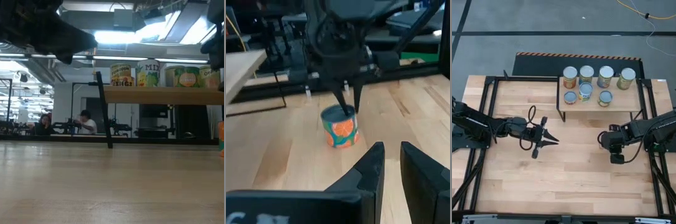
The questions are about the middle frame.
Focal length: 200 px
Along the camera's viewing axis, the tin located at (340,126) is 0.35m out.
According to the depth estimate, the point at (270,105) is 0.56m from the camera.
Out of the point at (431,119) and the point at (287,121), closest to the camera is the point at (431,119).
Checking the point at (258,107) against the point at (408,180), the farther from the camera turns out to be the point at (258,107).
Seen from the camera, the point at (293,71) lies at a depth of 0.36m.
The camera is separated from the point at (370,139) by 0.38m.
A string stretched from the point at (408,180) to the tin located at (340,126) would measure 0.27m.
